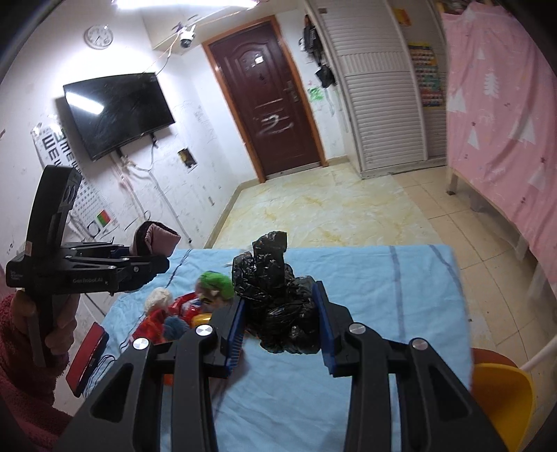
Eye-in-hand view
Please identify which of the dark wooden door at pixel (268,101) and the wall-mounted television at pixel (118,111) is nearest the camera.
(A) the dark wooden door
(B) the wall-mounted television
(B) the wall-mounted television
Let me know the depth of point (329,303).
(A) 7.7 inches
(B) 31.4 inches
(C) 15.6 inches
(D) 3.8 inches
(D) 3.8 inches
What is the depth value of the light blue cloth at pixel (366,278)?
(A) 9.2 inches
(B) 16.9 inches
(A) 9.2 inches
What's the camera depth reading for the crumpled black plastic bag at pixel (279,303)?
(A) 4.1 inches
(B) 1.9 inches
(A) 4.1 inches
Work out how far point (352,191) is from the camera's viewpoint.
(A) 229.8 inches
(B) 41.7 inches
(C) 73.7 inches
(D) 130.1 inches
(C) 73.7 inches
Estimate, in the real 3D scene, the distance from the crumpled black plastic bag at pixel (279,303) to the dark wooden door at pixel (268,101).
(A) 102.3 inches
(B) 66.6 inches
(A) 102.3 inches
What distance is point (450,269) from the camera at?
(A) 7.4 inches
(B) 3.8 inches
(C) 5.3 inches
(D) 2.7 inches
(A) 7.4 inches
